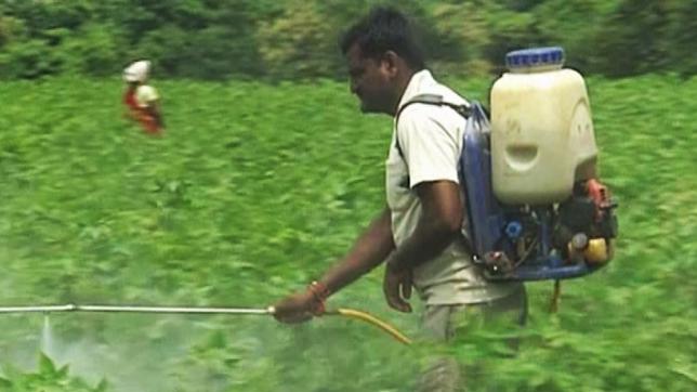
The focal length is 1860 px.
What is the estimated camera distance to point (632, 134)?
11.4m

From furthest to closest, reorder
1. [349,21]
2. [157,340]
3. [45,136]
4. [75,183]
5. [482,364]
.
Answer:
[349,21] → [45,136] → [75,183] → [157,340] → [482,364]

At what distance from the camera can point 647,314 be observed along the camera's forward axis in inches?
230

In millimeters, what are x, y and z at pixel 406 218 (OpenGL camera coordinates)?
(171, -66, -5508)

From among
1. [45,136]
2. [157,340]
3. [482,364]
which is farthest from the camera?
[45,136]

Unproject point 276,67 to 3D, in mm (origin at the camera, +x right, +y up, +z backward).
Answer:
(-813, 1449, -21016)

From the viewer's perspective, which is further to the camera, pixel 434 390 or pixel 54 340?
pixel 54 340

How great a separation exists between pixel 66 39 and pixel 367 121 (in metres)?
8.68

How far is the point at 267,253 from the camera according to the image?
25.3 ft

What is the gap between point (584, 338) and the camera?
17.5 ft

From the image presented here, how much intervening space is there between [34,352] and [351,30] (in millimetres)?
1798

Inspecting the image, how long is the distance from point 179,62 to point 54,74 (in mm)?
1714

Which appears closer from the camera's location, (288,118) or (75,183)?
(75,183)

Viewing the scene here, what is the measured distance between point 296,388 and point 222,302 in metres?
1.11

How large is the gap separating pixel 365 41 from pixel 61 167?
5426 millimetres

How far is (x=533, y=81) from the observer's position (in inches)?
207

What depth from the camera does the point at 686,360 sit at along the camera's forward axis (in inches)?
209

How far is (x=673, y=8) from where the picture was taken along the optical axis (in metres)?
18.5

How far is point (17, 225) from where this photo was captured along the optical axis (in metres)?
8.74

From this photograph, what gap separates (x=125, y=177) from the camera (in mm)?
10047

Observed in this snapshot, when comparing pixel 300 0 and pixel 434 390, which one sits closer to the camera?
pixel 434 390

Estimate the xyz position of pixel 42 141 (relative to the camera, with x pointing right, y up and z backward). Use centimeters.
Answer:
(-200, 36, -1220)

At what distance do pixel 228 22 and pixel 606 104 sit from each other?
30.0 feet
